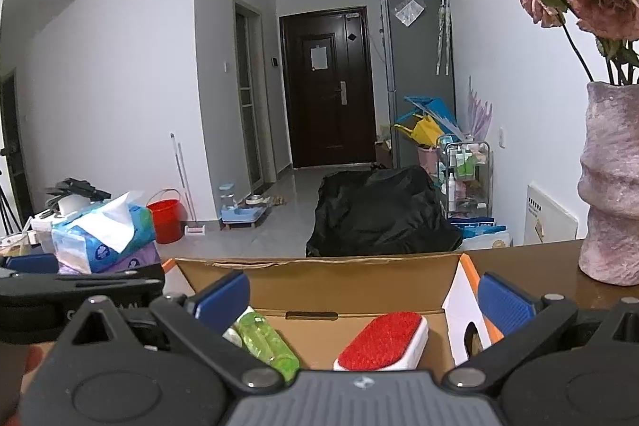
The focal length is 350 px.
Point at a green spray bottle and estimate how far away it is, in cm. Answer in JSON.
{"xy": [265, 342], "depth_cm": 28.4}
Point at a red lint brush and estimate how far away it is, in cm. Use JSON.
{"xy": [383, 342], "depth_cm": 25.0}
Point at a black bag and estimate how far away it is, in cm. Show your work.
Location: (383, 212)
Endpoints: (314, 212), (443, 208)
Size in the image = sqrt((443 - 314)^2 + (212 - 208)^2) = 129 px
Physical size ≈ 52.4 cm
Distance = focal length * physical size / size in the image = 350 * 52.4 / 129 = 142.2 cm
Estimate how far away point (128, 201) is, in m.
0.384
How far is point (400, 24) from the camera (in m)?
2.646
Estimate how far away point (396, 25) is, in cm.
265.4
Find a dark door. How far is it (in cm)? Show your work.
Location: (329, 87)
Endpoints: (284, 90), (372, 83)
Size in the image = sqrt((372 - 284)^2 + (90 - 83)^2) = 88 px
Physical size ≈ 117.3 cm
Distance = focal length * physical size / size in the image = 350 * 117.3 / 88 = 466.5 cm
